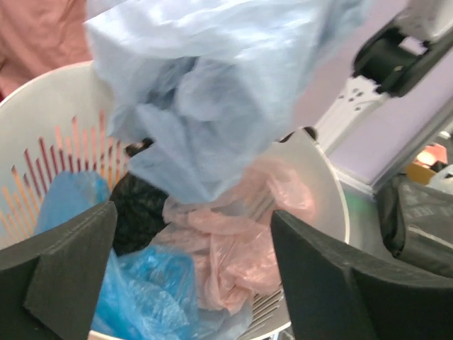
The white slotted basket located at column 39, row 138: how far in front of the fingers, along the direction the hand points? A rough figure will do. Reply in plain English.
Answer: Moving straight along its axis, the tool tip reaches the level of the white slotted basket after 17 cm.
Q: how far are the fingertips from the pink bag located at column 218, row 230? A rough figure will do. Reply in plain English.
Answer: Straight-line range from the fingertips to the pink bag located at column 218, row 230: 24 cm.
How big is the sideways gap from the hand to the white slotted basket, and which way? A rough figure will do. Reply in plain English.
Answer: The left-right offset of the white slotted basket with respect to the end effector is 18 cm left.
